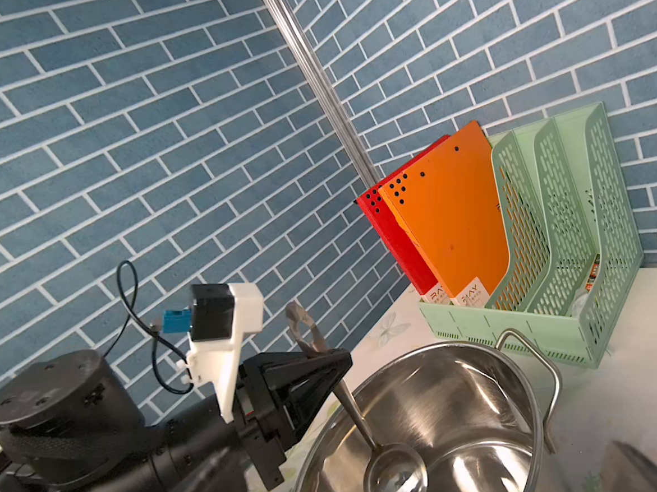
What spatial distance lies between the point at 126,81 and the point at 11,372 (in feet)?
1.595

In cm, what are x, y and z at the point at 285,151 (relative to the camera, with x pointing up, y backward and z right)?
(20.6, -92.9, -9.1)

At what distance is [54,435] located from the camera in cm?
27.8

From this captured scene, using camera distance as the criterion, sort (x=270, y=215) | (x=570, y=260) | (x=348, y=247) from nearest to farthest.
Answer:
(x=570, y=260) → (x=270, y=215) → (x=348, y=247)

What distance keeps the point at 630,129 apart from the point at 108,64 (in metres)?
0.897

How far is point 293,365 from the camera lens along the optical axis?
1.067 feet

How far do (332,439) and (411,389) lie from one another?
0.362 feet

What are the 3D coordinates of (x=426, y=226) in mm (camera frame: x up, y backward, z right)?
(32, -638, 173)

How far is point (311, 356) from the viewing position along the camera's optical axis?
339mm

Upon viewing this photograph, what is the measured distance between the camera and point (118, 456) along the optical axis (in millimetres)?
295

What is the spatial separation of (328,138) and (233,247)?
1.140ft

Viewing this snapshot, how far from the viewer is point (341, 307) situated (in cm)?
98.4

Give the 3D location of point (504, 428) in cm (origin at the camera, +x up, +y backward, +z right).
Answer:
(-19.9, -40.8, 20.4)

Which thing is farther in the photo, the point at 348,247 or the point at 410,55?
the point at 348,247

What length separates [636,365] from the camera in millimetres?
437

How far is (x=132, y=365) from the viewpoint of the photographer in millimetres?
779

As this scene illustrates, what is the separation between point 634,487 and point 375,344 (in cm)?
82.7

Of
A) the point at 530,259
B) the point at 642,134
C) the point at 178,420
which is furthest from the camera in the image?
the point at 530,259

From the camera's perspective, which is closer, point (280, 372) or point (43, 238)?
point (280, 372)

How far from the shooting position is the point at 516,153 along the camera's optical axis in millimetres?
591

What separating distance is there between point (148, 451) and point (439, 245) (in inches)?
19.05

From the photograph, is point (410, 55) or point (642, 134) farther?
point (410, 55)

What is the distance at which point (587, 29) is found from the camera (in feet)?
1.572
